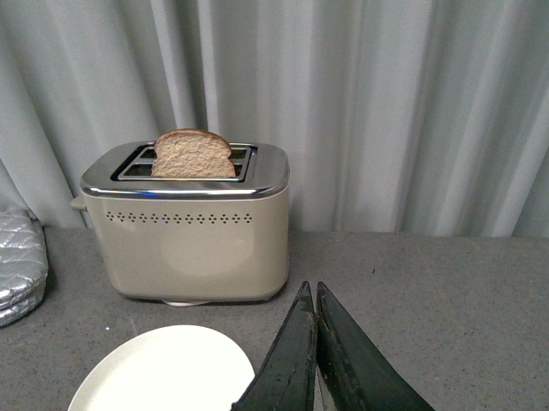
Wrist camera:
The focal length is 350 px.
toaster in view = yes
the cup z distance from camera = not in frame
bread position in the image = 193,155
